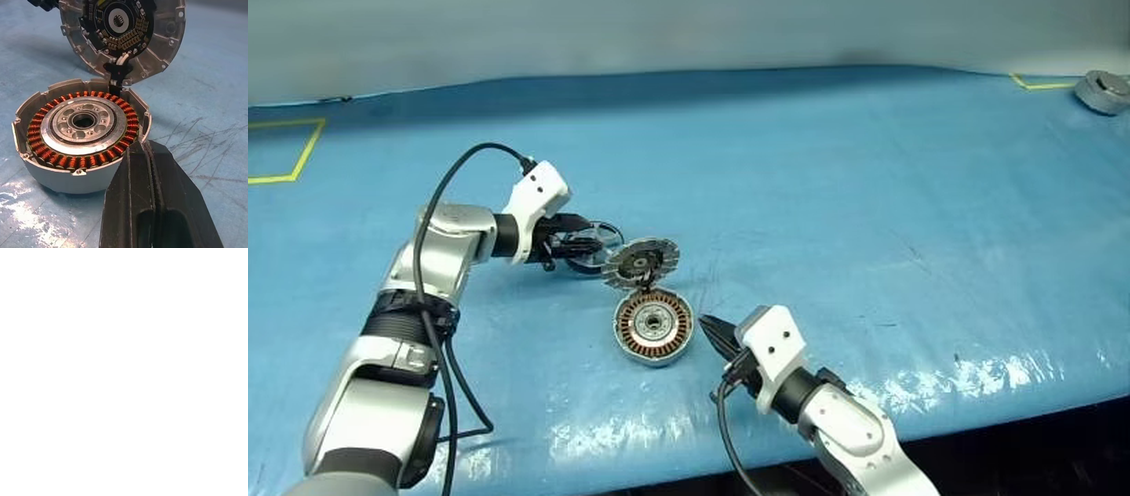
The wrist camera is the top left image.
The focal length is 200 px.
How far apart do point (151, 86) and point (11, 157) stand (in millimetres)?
154

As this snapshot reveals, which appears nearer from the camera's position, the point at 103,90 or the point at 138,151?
the point at 138,151

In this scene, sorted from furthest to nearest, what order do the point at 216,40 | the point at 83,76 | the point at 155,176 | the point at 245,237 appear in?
the point at 216,40 → the point at 83,76 → the point at 245,237 → the point at 155,176

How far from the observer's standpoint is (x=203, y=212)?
6.1 cm

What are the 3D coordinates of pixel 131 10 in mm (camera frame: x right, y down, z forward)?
(5, -75, 136)

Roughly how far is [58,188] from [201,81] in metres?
0.19

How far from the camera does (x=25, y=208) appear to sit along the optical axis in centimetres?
12.9

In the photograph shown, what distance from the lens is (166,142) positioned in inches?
6.72

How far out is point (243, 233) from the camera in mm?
123

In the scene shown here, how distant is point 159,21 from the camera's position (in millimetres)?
130

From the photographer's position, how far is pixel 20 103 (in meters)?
0.20

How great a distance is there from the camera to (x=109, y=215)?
6.0 cm

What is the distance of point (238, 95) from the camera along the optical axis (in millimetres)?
221

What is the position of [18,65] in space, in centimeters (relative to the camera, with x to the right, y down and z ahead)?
(-13.1, -7.3, 25.1)

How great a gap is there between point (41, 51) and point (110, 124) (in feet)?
0.65

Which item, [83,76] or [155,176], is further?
[83,76]

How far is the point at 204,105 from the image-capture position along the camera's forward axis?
207 mm

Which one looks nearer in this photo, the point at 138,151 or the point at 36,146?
the point at 138,151

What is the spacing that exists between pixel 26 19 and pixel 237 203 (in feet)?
1.37

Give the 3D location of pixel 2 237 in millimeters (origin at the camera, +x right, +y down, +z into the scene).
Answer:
(-71, 66, 117)

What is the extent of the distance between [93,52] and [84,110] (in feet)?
0.16

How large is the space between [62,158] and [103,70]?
8.3cm

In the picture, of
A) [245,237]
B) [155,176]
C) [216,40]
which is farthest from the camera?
[216,40]
